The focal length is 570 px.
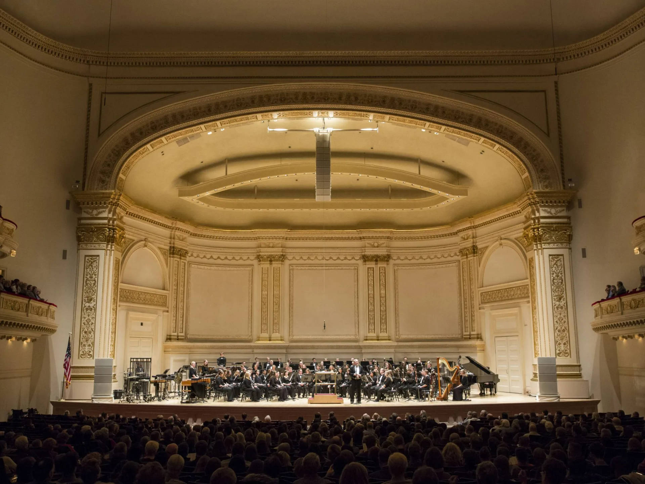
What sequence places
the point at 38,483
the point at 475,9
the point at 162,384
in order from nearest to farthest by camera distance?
the point at 38,483, the point at 475,9, the point at 162,384

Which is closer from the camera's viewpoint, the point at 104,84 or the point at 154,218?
the point at 104,84

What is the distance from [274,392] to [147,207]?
776cm

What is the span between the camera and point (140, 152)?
15891 mm

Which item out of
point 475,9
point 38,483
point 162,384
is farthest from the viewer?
point 162,384

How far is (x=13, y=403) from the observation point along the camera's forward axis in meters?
12.8

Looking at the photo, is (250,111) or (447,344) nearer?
(250,111)

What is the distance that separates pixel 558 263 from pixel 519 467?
10920 mm

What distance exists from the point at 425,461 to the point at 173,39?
46.0 feet

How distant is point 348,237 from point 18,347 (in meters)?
12.6

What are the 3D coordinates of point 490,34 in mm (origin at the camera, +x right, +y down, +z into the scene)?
(4585, -5668, 15586)

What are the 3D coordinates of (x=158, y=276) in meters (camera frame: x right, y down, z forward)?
(-5.81, 1.23, 20.25)

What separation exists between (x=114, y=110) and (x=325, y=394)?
31.4 feet

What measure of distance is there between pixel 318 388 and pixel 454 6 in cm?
1170

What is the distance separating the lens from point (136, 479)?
13.1 feet

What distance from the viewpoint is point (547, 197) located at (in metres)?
15.2

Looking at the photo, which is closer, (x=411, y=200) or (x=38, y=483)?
(x=38, y=483)

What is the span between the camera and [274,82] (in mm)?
15523

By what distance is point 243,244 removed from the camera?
22469 millimetres

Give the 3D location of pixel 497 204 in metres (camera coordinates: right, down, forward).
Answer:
(6.08, -1.31, 19.83)

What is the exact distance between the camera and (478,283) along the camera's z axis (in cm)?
2034

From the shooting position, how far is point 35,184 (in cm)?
1429

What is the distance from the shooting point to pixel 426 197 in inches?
845
